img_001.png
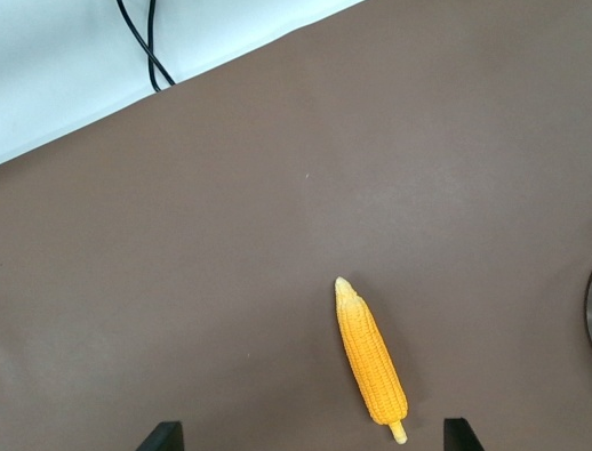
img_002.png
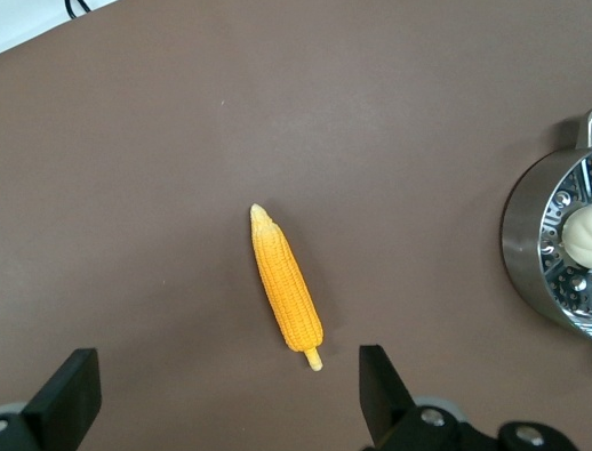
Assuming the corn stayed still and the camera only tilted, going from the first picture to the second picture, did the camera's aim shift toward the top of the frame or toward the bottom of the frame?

toward the bottom of the frame

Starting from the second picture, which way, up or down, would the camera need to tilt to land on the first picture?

up

